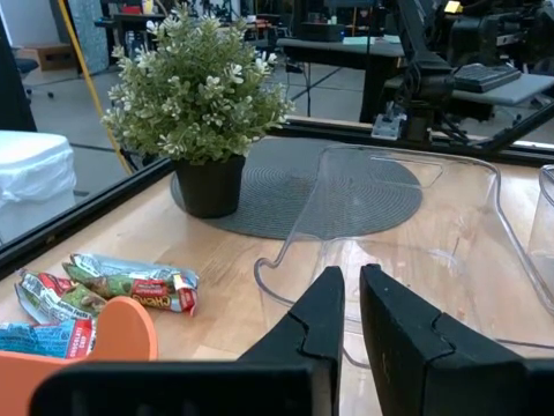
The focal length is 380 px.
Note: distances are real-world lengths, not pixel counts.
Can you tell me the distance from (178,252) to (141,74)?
0.596ft

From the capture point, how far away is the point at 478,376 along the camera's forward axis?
42 millimetres

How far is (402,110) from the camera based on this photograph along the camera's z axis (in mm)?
703

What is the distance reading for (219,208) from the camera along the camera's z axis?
472mm

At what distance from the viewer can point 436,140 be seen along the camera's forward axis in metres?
0.73

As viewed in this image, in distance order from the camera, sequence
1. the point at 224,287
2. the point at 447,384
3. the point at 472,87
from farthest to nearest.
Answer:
the point at 472,87 > the point at 224,287 > the point at 447,384

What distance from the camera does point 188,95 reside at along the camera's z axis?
36.5 centimetres

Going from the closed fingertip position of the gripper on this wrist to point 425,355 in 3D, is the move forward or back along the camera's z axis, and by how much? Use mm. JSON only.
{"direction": "back", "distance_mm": 50}

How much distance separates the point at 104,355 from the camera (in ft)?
0.54

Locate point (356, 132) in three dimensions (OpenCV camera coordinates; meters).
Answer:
(0.175, -0.166, 0.809)

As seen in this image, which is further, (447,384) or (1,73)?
(1,73)

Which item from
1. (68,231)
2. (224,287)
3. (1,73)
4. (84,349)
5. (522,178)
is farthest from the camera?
(1,73)

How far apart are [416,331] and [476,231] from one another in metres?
0.44

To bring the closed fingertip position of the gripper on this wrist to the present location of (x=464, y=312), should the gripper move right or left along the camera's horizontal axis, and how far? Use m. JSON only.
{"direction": "right", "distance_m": 0.149}

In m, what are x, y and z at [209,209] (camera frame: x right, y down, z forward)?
(-0.081, 0.002, 0.469)

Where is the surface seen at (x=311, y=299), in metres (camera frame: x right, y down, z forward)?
(0.008, 0.020, 0.081)

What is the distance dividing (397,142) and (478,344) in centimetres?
70.6

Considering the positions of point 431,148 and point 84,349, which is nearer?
point 84,349

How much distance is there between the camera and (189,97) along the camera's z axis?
0.37 m

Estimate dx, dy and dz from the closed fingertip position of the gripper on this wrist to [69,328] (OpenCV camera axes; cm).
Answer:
(-16.7, 6.5, 17.0)

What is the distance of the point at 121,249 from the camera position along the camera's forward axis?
0.42 meters

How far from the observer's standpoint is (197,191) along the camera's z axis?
45.0 centimetres

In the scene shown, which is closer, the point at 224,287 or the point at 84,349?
the point at 84,349

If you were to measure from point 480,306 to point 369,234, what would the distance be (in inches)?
5.91

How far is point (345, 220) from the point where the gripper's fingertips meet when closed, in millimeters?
369

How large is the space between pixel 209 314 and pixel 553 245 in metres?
0.40
